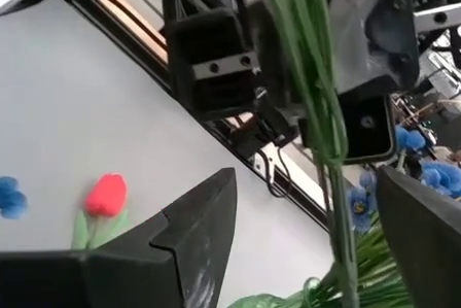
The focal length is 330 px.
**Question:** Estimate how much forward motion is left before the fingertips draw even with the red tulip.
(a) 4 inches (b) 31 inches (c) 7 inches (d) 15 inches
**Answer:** c

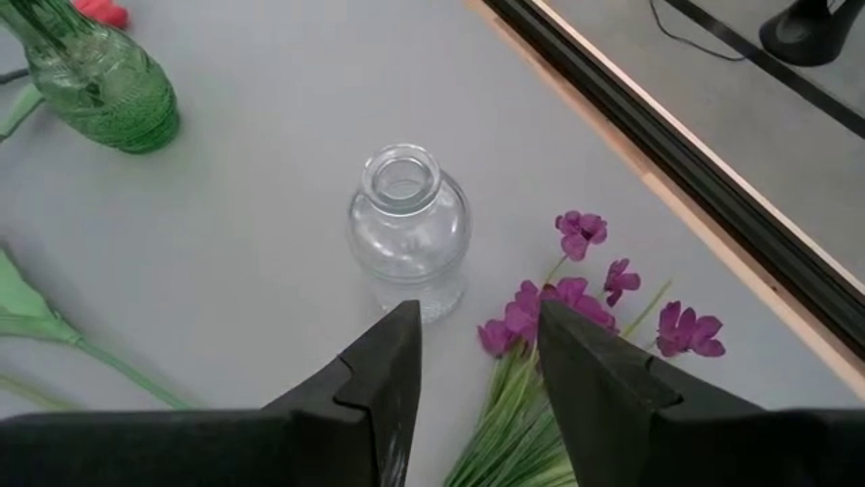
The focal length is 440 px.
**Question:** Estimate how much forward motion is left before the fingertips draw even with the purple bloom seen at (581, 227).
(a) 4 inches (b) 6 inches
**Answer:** b

